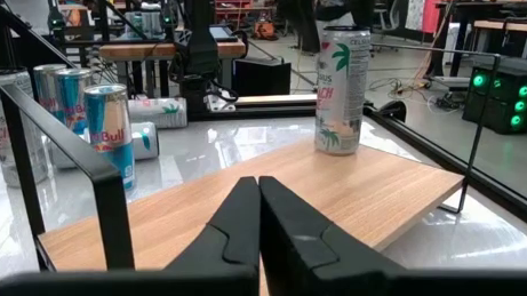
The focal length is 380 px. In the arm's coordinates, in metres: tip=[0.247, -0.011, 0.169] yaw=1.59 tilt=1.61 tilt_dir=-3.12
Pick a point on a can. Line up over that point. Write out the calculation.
Can: pixel (343, 89)
Going straight down, the gripper lands: below the picture
Error right in the picture ≈ 0.132 m
Error up in the picture ≈ 0.337 m
Picture right, in the arm's axes = (cos(yaw), sin(yaw)) = (cos(1.59), sin(1.59)) = (-0.019, 1.000)
Picture up, in the arm's axes = (-sin(yaw), cos(yaw)) = (-1.000, -0.019)
Move = error right · picture right + error up · picture up = 0.132 · (-0.019, 1.000) + 0.337 · (-1.000, -0.019) = (-0.340, 0.126) m
Goal = tip + move = (0.247, -0.011) + (-0.340, 0.126) = (-0.093, 0.115) m
Distance to move = √((-0.340)² + 0.126²) = 0.363 m
Lined up to begin with (within 0.02 m)? 0.363 ≥ 0.02, so no
